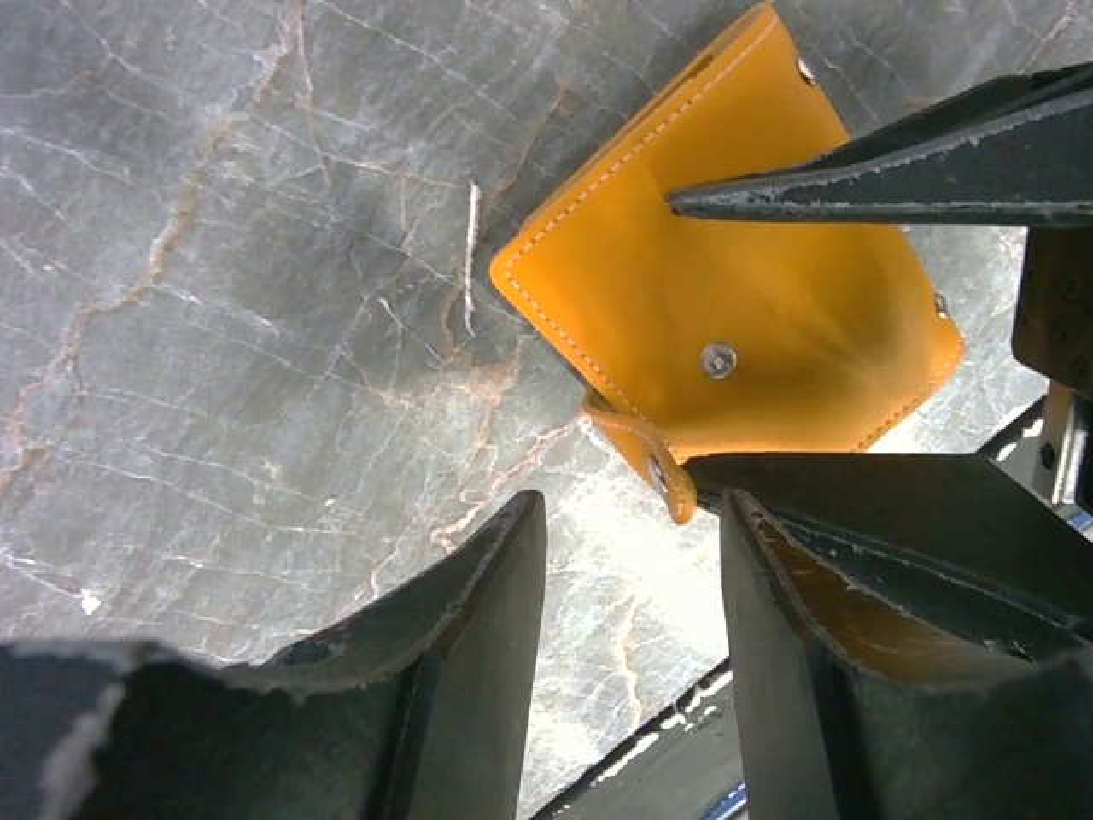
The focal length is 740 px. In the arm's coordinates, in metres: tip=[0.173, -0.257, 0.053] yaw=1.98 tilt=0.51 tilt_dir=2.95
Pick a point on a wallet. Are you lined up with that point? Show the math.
Wallet: at (757, 337)
Where the gripper would land: (581, 416)
Gap right in the image ≈ 0.040 m
Gap up in the image ≈ 0.021 m
Image right, in the arm's axes = (cos(yaw), sin(yaw)) = (cos(1.98), sin(1.98)) = (-0.398, 0.917)
Image up, in the arm's axes = (-sin(yaw), cos(yaw)) = (-0.917, -0.398)
Move = gap right × image right + gap up × image up = 0.040 × (-0.398, 0.917) + 0.021 × (-0.917, -0.398) = (-0.035, 0.028) m
New position = tip + move = (0.173, -0.257) + (-0.035, 0.028) = (0.138, -0.229) m
Length of the move = √((-0.035)² + 0.028²) = 0.045 m
Lined up (within 0.02 m)? 0.045 ≥ 0.02, so no
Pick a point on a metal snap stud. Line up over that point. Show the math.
Metal snap stud: at (716, 359)
Where the gripper would land: (581, 416)
Gap right in the image ≈ 0.030 m
Gap up in the image ≈ 0.016 m
Image right, in the arm's axes = (cos(yaw), sin(yaw)) = (cos(1.98), sin(1.98)) = (-0.398, 0.917)
Image up, in the arm's axes = (-sin(yaw), cos(yaw)) = (-0.917, -0.398)
Move = gap right × image right + gap up × image up = 0.030 × (-0.398, 0.917) + 0.016 × (-0.917, -0.398) = (-0.027, 0.021) m
New position = tip + move = (0.173, -0.257) + (-0.027, 0.021) = (0.146, -0.236) m
Length of the move = √((-0.027)² + 0.021²) = 0.034 m
Lined up before the move (within 0.02 m)? 0.034 ≥ 0.02, so no
